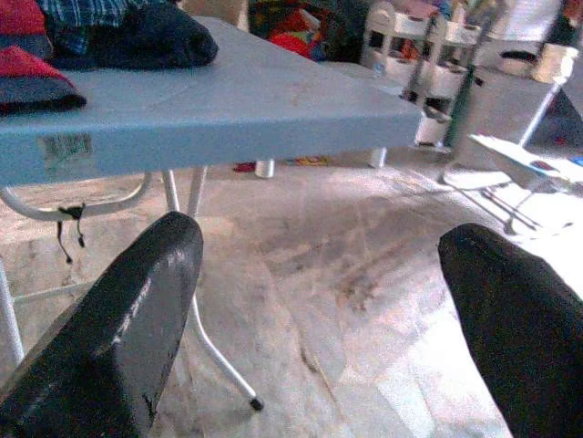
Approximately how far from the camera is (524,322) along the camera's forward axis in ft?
0.226

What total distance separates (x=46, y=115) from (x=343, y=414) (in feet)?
2.785

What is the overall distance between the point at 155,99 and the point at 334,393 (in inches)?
31.82

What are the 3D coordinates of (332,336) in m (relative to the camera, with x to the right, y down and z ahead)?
(0.111, 0.333, 1.021)

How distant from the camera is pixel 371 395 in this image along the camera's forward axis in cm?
89.3

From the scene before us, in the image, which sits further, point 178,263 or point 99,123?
point 99,123

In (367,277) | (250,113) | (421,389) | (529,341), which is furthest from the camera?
(367,277)

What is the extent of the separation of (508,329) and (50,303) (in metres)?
1.180

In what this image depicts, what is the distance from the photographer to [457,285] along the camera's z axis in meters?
0.093

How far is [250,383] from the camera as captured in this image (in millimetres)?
886

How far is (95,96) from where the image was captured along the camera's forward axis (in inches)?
11.99

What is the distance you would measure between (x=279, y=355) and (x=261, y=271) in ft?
1.019

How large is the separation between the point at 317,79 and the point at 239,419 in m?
0.737

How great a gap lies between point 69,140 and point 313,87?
280 millimetres

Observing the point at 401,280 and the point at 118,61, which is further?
the point at 401,280

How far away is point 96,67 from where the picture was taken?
366mm

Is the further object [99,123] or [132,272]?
[99,123]

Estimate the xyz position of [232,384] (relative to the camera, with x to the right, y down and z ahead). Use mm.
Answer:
(-141, 401, 873)

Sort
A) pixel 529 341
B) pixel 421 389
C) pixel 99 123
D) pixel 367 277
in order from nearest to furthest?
pixel 529 341 < pixel 99 123 < pixel 421 389 < pixel 367 277

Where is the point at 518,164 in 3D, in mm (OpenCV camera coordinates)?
(888, -202, 1430)

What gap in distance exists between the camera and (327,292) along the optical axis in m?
1.155

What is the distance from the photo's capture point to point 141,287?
0.065 meters

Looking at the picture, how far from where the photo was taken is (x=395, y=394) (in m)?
0.898
